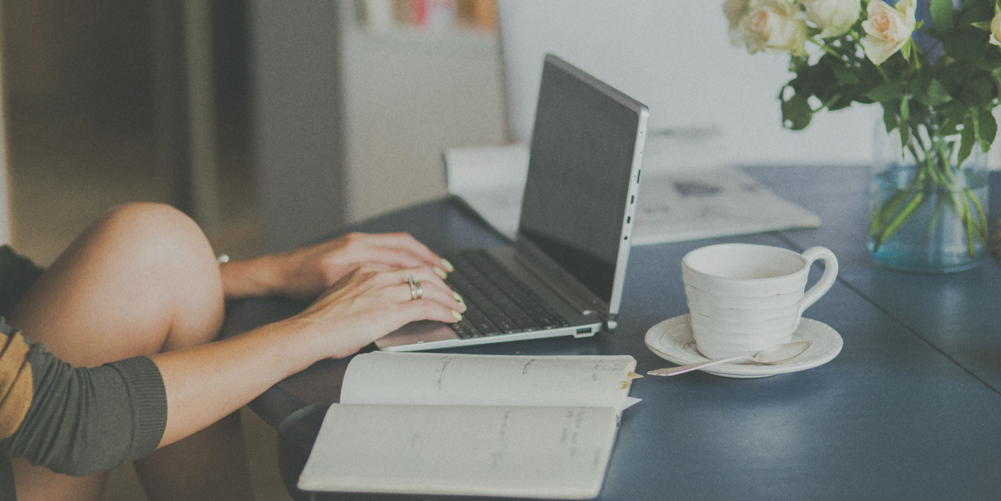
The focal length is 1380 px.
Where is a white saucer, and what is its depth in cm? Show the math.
Location: (686, 351)
Edge pixels: (648, 345), (840, 351)
Span in pixels = sqrt((840 - 648)**2 + (351 - 345)**2) = 192 px
Actual span ~ 14.7 cm
Distance from the camera = focal length * actual span / span in pixels = 1380 * 14.7 / 192 = 105.7 cm
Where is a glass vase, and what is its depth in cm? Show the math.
Location: (927, 200)
Edge pixels: (915, 120), (935, 271)
Span in pixels = sqrt((935 - 915)**2 + (271 - 120)**2) = 152 px
Actual span ~ 13.3 cm
Distance from the camera = focal length * actual span / span in pixels = 1380 * 13.3 / 152 = 120.8 cm
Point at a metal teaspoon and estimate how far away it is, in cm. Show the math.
Location: (759, 358)
Edge pixels: (648, 374), (811, 344)
Span in pixels = sqrt((811 - 648)**2 + (374 - 344)**2) = 166 px
Actual span ~ 12.3 cm
Distance from the camera = focal length * actual span / span in pixels = 1380 * 12.3 / 166 = 102.3 cm
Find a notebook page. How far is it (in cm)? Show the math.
Location: (487, 380)
Edge pixels: (344, 380), (626, 380)
Span in pixels = 626 - 344 = 282 px
Actual span ~ 20.2 cm
Distance from the camera = focal length * actual span / span in pixels = 1380 * 20.2 / 282 = 98.9 cm
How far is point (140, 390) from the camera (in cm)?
99.3
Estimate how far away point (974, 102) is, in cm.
110.4
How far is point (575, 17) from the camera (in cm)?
179.1
